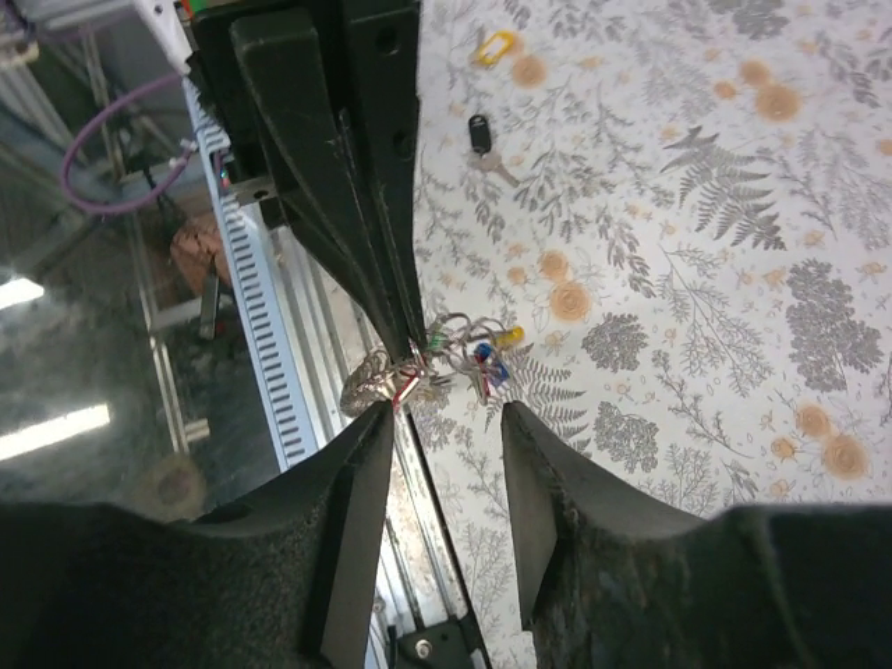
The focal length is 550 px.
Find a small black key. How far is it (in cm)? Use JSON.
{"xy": [481, 140], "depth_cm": 57.0}
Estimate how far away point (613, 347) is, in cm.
52.7
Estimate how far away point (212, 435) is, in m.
0.527
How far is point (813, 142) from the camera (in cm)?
56.1
